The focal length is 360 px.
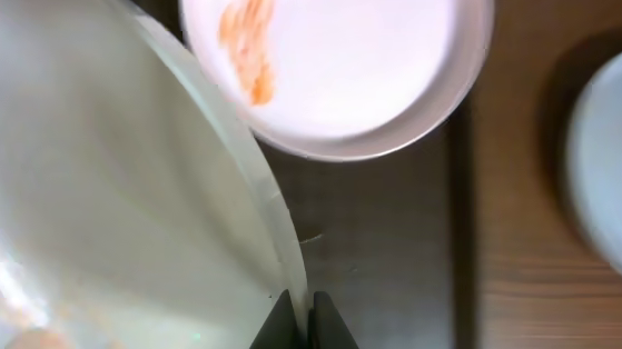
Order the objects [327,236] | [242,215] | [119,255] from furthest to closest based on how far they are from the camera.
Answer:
[327,236], [119,255], [242,215]

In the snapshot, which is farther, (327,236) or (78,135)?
(327,236)

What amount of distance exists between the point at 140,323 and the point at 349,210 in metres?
0.147

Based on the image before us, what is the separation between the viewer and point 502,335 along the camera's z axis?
24.6cm

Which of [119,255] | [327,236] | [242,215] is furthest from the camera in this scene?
[327,236]

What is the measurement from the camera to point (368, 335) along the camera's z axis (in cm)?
23.1

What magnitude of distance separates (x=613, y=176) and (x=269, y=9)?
279mm

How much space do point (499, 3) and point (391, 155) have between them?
155 millimetres

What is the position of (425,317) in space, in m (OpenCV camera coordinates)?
(0.076, 0.095, 0.239)

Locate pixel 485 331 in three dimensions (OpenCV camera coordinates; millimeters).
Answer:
(118, 107, 244)

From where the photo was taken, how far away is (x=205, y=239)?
0.344ft

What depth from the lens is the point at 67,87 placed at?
106mm

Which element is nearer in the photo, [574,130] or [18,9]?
[18,9]

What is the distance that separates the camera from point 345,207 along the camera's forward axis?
0.788 feet

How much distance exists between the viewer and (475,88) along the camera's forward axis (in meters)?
0.269

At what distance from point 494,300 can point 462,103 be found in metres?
0.140

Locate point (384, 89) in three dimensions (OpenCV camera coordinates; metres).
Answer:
(0.050, -0.058, 0.247)

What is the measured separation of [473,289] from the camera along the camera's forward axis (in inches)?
9.73

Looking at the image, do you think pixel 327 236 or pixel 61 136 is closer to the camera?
pixel 61 136

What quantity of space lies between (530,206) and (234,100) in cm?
22.2

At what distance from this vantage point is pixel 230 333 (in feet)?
0.368

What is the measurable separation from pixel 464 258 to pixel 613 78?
0.598 feet

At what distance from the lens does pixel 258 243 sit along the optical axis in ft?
0.322
